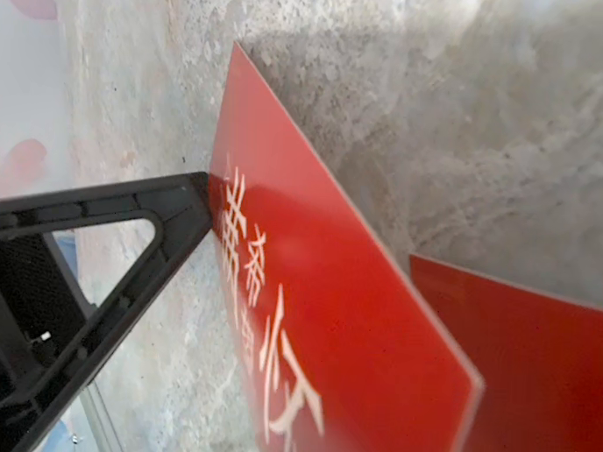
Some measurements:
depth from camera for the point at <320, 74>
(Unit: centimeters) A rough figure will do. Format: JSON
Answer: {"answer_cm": 14}
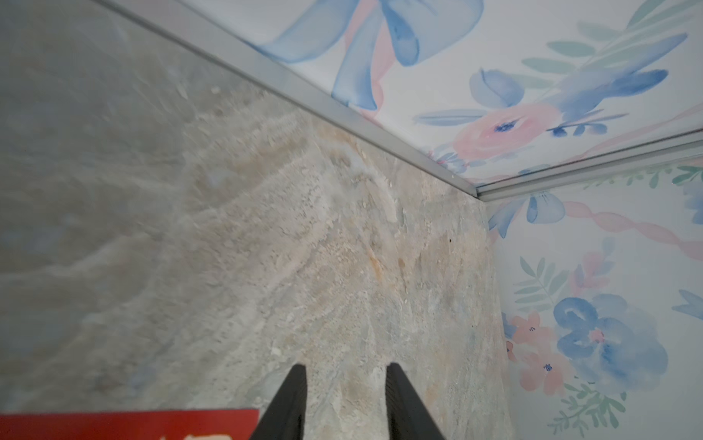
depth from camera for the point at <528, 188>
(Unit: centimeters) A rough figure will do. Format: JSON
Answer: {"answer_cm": 52}
